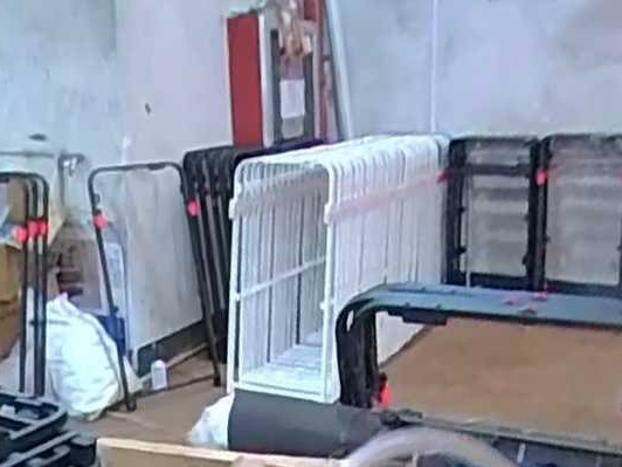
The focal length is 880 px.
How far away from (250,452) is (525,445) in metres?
0.40

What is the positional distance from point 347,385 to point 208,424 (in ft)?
0.83

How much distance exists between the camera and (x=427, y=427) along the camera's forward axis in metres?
1.27

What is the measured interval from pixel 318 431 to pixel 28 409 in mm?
828

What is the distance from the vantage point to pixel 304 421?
136.8 cm

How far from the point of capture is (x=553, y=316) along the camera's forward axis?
127.1 centimetres

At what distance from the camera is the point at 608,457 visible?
118.6 cm

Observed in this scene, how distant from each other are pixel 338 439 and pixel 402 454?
0.14 m

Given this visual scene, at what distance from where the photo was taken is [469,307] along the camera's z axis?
1.32 meters

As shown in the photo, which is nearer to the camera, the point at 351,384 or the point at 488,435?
the point at 488,435

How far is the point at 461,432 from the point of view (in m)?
1.26

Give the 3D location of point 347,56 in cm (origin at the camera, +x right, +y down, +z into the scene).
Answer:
(12.0, -57.3, 285.3)

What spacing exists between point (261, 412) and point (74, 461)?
597 millimetres

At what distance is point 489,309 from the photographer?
1313mm

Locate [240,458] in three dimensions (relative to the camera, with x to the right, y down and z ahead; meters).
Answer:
(-0.104, 0.331, 1.290)

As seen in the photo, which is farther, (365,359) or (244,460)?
(365,359)

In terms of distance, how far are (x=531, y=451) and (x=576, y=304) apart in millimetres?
219

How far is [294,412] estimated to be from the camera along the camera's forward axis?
4.578 feet

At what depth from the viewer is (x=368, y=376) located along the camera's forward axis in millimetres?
1436

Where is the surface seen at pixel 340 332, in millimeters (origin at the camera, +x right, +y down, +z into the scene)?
(47, 156, 1379)

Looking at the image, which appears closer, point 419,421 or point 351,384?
point 419,421
